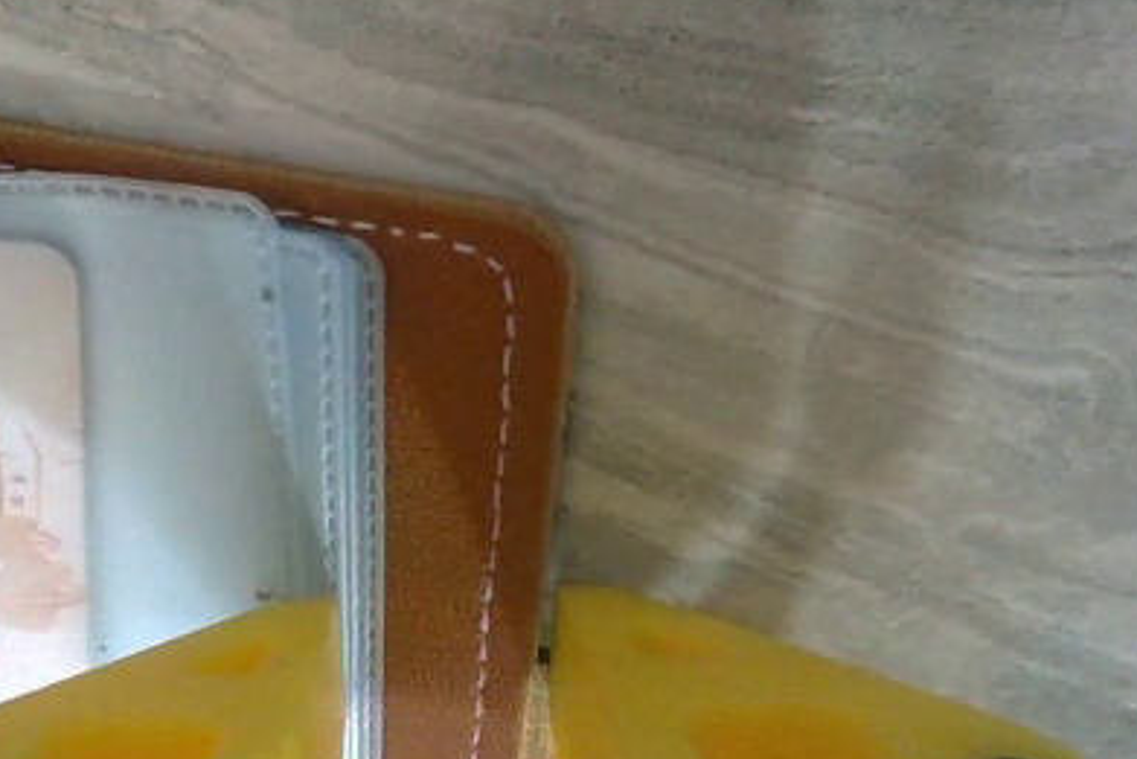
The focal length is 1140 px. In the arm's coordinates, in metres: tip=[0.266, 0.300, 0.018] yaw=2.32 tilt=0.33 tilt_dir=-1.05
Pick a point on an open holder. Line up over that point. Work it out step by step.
Open holder: at (449, 388)
Going straight down, the gripper lands at: (450, 646)
Error right in the picture ≈ 0.001 m
Error up in the picture ≈ 0.024 m
Picture right, in the arm's axes = (cos(yaw), sin(yaw)) = (cos(2.32), sin(2.32)) = (-0.681, 0.732)
Picture up, in the arm's axes = (-sin(yaw), cos(yaw)) = (-0.732, -0.681)
Move = error right · picture right + error up · picture up = 0.001 · (-0.681, 0.732) + 0.024 · (-0.732, -0.681) = (-0.018, -0.016) m
Goal = tip + move = (0.266, 0.300) + (-0.018, -0.016) = (0.248, 0.284) m
Distance to move = √((-0.018)² + (-0.016)²) = 0.024 m
Lined up before moving (within 0.02 m)? 0.024 ≥ 0.02, so no
